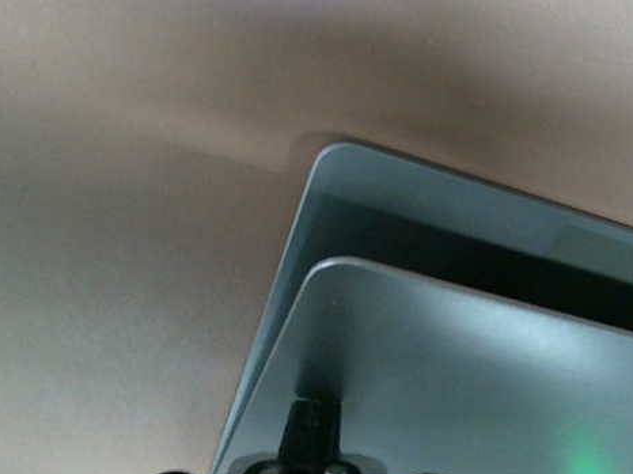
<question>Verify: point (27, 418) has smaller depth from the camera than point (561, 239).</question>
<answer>No.</answer>
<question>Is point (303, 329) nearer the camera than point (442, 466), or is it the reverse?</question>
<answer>Point (303, 329).</answer>
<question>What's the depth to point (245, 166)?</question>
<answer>16.8 centimeters.</answer>
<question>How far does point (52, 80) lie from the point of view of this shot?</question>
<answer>15.4 centimeters.</answer>
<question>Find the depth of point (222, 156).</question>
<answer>16.6 centimeters.</answer>
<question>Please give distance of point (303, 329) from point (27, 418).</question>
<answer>14.8 centimeters.</answer>
